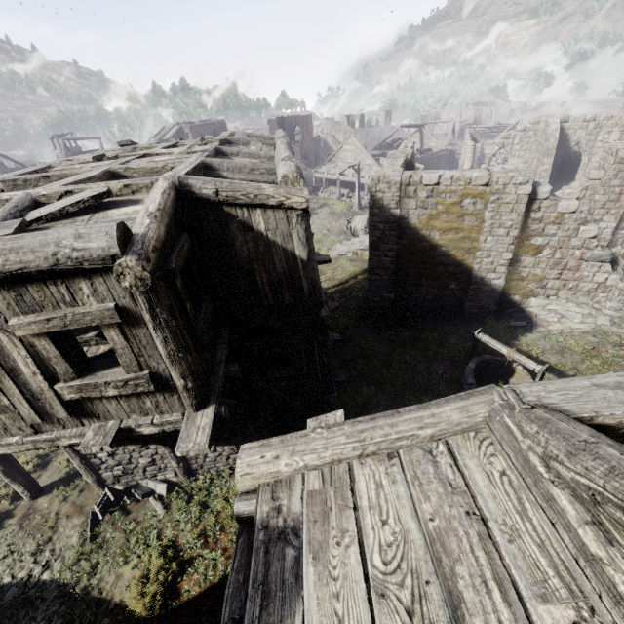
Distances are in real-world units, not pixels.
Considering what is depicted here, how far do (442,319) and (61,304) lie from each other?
15.4 meters

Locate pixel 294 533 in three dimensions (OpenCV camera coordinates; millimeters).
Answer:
(-129, 1677, 2359)

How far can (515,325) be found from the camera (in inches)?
541

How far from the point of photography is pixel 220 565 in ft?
23.8

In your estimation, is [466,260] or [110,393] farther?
[466,260]

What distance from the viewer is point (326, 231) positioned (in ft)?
98.2

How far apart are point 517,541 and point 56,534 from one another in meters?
11.6

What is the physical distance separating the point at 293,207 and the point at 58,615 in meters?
10.3

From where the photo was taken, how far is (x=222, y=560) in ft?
24.4

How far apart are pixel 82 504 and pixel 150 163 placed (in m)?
9.90

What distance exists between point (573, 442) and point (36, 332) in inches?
220

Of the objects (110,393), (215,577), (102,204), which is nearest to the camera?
(110,393)

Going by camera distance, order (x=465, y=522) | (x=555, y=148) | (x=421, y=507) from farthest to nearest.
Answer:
(x=555, y=148), (x=421, y=507), (x=465, y=522)

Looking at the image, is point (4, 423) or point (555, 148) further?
point (555, 148)

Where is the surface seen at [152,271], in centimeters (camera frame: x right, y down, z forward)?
(-199, -50, 389)

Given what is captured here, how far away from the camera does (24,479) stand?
9266mm

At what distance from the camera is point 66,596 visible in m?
7.26

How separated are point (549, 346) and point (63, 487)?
17.8 meters

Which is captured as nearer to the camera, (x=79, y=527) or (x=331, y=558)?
(x=331, y=558)

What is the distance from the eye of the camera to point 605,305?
13133 mm

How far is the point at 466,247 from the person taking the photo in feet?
45.0

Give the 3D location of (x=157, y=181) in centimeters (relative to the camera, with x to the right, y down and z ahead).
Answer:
(-262, -220, 528)

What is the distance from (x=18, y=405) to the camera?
4.68 meters
